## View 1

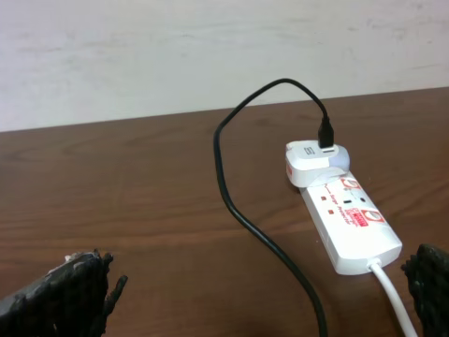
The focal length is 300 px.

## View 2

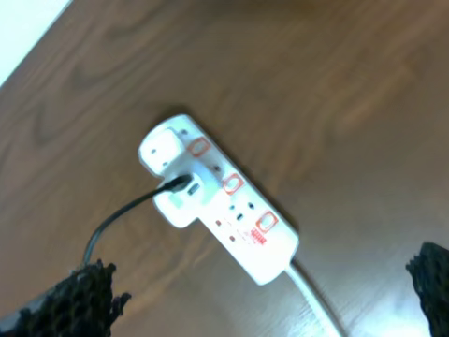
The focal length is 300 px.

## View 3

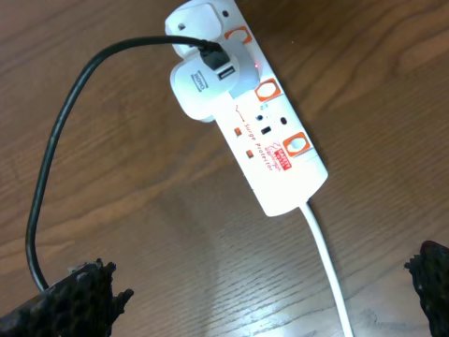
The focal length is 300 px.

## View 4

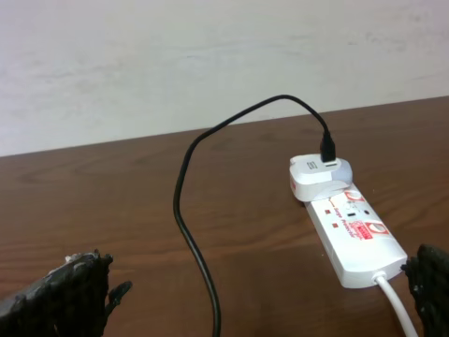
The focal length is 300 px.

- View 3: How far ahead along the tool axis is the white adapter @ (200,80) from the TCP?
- 0.168 m.
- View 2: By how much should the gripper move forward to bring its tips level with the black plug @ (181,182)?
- 0.187 m.
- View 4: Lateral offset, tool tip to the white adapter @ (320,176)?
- Right: 0.074 m.
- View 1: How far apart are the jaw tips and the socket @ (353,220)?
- 0.217 m.
